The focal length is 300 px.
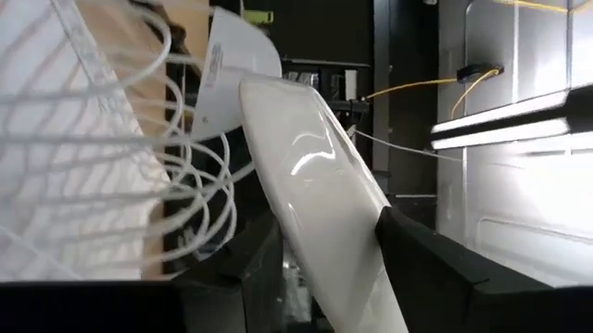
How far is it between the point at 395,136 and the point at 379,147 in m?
0.193

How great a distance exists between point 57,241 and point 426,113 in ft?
9.402

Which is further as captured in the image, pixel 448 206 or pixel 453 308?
pixel 448 206

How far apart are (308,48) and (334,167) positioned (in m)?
2.689

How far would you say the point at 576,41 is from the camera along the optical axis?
156.5cm

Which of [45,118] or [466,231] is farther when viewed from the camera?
[466,231]

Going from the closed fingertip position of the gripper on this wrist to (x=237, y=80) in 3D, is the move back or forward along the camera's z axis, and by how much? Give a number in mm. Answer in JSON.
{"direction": "forward", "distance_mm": 121}

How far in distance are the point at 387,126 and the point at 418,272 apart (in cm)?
275.9

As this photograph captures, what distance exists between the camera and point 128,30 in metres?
0.509

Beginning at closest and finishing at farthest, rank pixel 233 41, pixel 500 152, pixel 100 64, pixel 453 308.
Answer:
pixel 453 308
pixel 233 41
pixel 100 64
pixel 500 152

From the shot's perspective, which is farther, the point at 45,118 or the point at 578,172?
the point at 578,172

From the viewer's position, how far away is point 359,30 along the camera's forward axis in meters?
2.643

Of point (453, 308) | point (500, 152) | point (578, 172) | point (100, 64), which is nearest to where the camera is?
point (453, 308)

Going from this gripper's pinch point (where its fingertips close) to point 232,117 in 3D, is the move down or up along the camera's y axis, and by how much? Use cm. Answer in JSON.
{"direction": "up", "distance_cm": 5.5}

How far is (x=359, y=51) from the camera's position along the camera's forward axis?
104.25 inches

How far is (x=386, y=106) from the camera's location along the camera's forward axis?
8.816 ft

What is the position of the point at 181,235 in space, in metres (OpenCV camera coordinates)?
(-0.302, 0.169, 0.767)

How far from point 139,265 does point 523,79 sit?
90.26 inches

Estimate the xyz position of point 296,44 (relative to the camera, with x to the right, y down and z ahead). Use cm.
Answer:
(-2.6, -107.4, 257.3)

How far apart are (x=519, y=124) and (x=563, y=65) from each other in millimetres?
637

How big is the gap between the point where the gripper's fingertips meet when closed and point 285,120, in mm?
41

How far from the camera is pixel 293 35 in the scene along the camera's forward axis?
2565 millimetres

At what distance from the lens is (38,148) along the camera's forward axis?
0.297 metres

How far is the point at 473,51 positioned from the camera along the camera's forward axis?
2.277 meters

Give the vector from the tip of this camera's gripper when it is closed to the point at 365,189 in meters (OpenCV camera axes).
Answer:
(0.015, -0.012, 0.004)

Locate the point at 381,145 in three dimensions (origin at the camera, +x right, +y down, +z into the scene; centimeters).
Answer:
(72.9, -21.3, 266.5)

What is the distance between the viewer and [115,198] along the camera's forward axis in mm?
465
